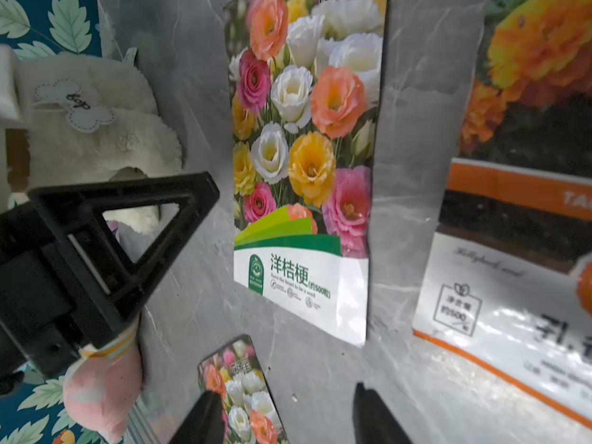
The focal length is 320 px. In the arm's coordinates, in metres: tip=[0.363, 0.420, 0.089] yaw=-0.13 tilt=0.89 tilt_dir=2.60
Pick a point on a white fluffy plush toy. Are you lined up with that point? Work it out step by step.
White fluffy plush toy: pixel (112, 143)
Going straight down, the gripper lands at: (409, 333)
Error right in the image ≈ -0.223 m
Error up in the image ≈ 0.089 m
Image right, in the arm's axes = (cos(yaw), sin(yaw)) = (cos(-0.13), sin(-0.13)) = (0.992, -0.130)
Image up, in the arm's axes = (-sin(yaw), cos(yaw)) = (0.130, 0.992)
Move = error right × image right + error up × image up = -0.223 × (0.992, -0.130) + 0.089 × (0.130, 0.992) = (-0.210, 0.117) m
Target = tip + move = (0.363, 0.420) + (-0.210, 0.117) = (0.153, 0.537) m
Length of the move = √((-0.210)² + 0.117²) = 0.240 m
Lined up (within 0.02 m)? 0.240 ≥ 0.02, so no
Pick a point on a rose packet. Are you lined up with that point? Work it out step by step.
Rose packet: pixel (304, 27)
Going straight down, the gripper lands at: (409, 333)
Error right in the image ≈ -0.058 m
Error up in the image ≈ 0.134 m
Image right, in the arm's axes = (cos(yaw), sin(yaw)) = (cos(-0.13), sin(-0.13)) = (0.992, -0.130)
Image up, in the arm's axes = (-sin(yaw), cos(yaw)) = (0.130, 0.992)
Move = error right × image right + error up × image up = -0.058 × (0.992, -0.130) + 0.134 × (0.130, 0.992) = (-0.040, 0.140) m
Target = tip + move = (0.363, 0.420) + (-0.040, 0.140) = (0.323, 0.560) m
Length of the move = √((-0.040)² + 0.140²) = 0.146 m
Lined up (within 0.02 m)? 0.146 ≥ 0.02, so no
